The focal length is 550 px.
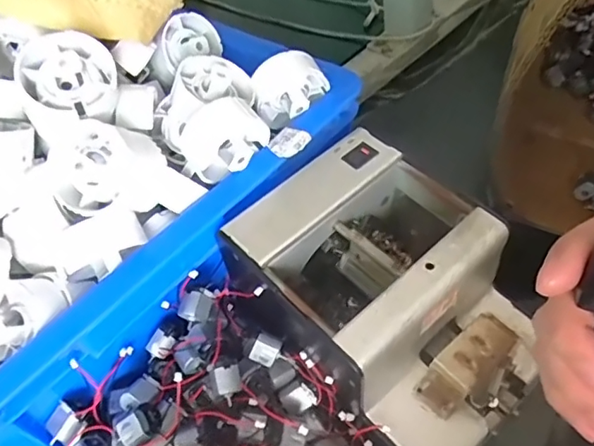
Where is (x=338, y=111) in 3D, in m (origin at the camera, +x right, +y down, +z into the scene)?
(0.030, -0.081, 0.403)

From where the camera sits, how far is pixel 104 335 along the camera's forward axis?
318 millimetres

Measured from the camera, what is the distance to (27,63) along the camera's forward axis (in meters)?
0.320

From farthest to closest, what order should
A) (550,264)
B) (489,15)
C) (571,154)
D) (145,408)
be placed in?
(489,15) > (571,154) > (145,408) > (550,264)

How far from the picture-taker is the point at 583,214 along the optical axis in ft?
1.581

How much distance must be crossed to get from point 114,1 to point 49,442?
0.281 metres

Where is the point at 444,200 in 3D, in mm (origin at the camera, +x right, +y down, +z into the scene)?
(91, -14, 339)

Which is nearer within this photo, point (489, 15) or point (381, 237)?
point (381, 237)

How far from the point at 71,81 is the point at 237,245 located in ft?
0.461

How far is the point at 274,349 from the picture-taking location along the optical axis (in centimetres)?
34.0

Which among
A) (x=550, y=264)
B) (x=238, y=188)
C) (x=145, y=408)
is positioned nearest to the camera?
(x=550, y=264)

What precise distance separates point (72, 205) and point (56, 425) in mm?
138

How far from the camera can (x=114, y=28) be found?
1.171ft

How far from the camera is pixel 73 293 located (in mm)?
334

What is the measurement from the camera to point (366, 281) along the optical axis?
34.4 cm

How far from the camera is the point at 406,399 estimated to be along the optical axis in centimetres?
32.5

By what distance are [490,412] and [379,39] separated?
44.4 cm

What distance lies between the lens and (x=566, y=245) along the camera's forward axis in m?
0.202

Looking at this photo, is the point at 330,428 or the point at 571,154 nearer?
the point at 330,428

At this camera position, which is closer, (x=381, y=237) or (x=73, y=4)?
(x=73, y=4)

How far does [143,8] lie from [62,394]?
0.256m

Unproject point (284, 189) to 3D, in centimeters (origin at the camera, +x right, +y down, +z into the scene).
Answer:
(-0.8, -2.1, 34.5)

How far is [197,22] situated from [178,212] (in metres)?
0.169
